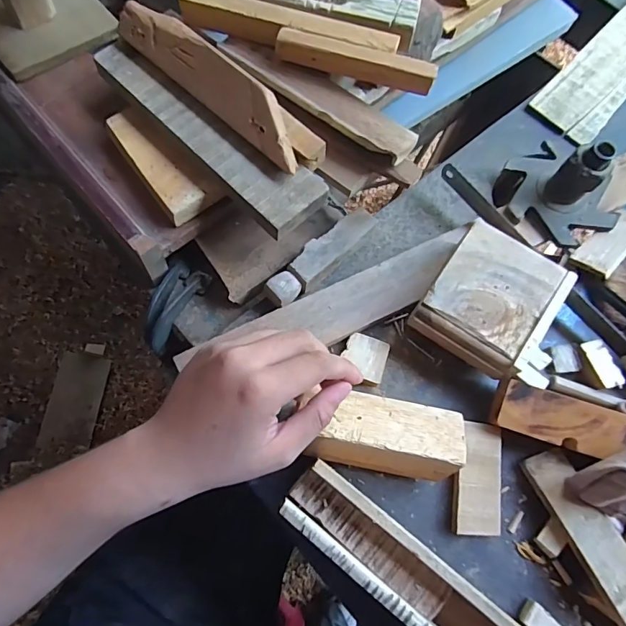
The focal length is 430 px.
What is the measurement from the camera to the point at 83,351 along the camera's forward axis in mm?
955

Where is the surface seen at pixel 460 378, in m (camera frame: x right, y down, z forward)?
(0.126, 0.058, 0.378)

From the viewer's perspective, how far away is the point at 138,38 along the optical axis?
0.366 meters

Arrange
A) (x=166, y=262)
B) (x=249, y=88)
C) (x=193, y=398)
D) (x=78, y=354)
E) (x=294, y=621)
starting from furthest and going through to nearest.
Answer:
(x=78, y=354)
(x=294, y=621)
(x=166, y=262)
(x=249, y=88)
(x=193, y=398)

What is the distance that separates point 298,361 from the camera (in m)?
0.259

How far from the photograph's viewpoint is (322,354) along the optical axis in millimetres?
268

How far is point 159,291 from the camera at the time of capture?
1.206ft

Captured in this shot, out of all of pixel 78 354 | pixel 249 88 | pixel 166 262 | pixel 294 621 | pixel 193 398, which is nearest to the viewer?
pixel 193 398

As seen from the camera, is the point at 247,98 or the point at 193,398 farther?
the point at 247,98

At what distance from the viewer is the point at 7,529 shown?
0.247 m

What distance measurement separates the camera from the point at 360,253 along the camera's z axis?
16.23 inches

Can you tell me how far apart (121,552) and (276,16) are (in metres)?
0.508

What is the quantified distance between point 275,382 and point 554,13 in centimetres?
57.7

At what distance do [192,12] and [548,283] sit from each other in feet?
1.194

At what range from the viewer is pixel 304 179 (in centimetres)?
34.6

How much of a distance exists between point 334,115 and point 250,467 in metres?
0.276

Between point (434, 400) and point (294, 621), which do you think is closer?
point (434, 400)

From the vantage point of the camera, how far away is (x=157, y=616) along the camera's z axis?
15.26 inches

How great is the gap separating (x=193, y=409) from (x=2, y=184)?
3.369 feet

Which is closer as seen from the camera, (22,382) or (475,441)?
(475,441)

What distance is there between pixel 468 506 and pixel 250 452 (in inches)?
7.42

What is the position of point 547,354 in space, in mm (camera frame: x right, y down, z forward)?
(202, 37, 384)

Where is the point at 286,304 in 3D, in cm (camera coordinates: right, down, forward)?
(-2.3, -0.6, 37.0)
